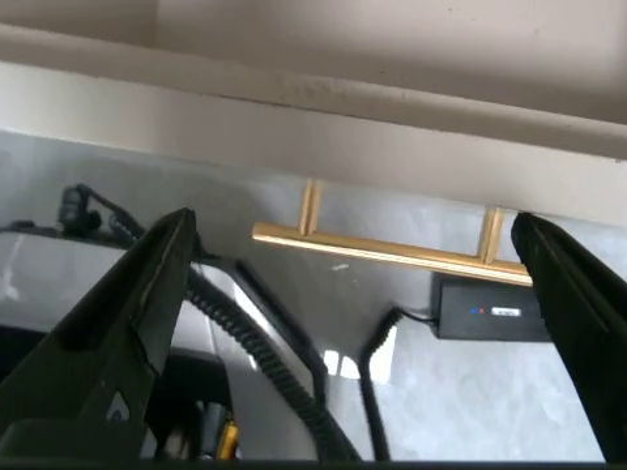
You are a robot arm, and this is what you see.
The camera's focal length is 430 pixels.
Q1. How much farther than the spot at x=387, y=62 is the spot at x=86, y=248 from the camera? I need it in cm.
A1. 14 cm

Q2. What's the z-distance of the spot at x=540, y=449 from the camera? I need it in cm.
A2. 69 cm

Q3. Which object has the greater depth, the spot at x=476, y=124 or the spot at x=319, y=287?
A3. the spot at x=319, y=287

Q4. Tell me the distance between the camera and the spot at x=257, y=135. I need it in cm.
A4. 13 cm

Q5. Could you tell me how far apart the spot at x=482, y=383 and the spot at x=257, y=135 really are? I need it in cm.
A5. 67 cm

